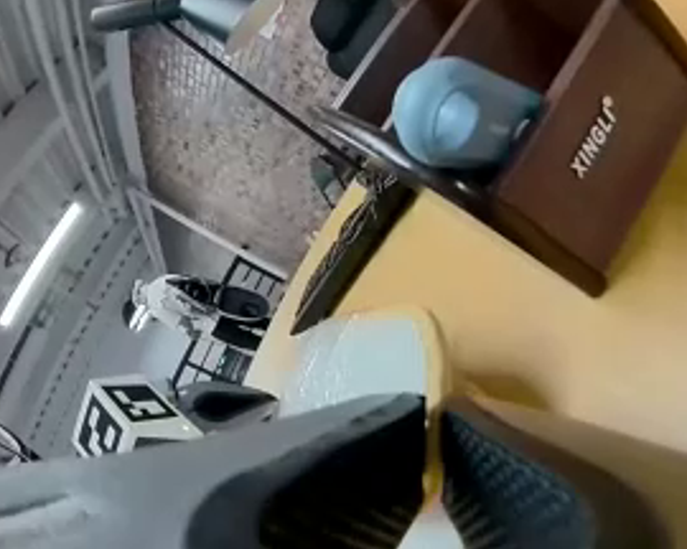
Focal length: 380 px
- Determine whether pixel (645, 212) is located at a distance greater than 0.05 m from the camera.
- yep
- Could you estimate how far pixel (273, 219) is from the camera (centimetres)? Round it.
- ~389 cm
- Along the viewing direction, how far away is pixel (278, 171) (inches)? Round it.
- ~120 in
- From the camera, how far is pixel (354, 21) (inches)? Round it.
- ~47 in
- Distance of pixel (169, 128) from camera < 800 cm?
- yep
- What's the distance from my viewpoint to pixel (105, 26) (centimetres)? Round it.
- ~49 cm
